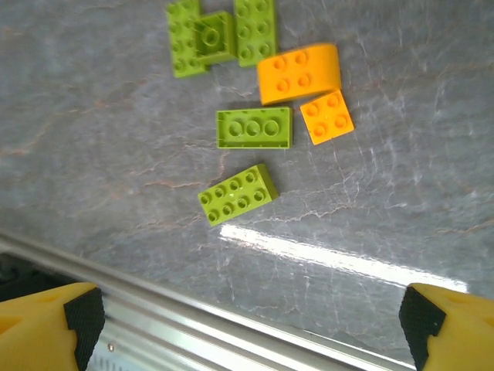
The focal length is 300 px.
**Question:** With the gripper fingers opening to 7.4 cm, is the orange brick @ [326, 116] too wide to fit between them? Answer yes or no.
**Answer:** No.

**Question:** Imagine someone sliding the lime green brick @ [249, 189] over to the orange brick @ [326, 116]. Right or left, in the image?
**Answer:** Right.

**Question:** Down or up in the picture: which way must the lime green brick @ [249, 189] go to end up at the orange brick @ [326, 116]?
**Answer:** Up.

**Question:** Is the lime green brick @ [249, 189] too wide for a parallel gripper with a 1 cm stroke? Answer yes or no.
**Answer:** Yes.

**Question:** Starting from the orange brick @ [326, 116], which way in the image do you go to reach the lime-green brick @ [255, 15]: up or down?
**Answer:** Up.

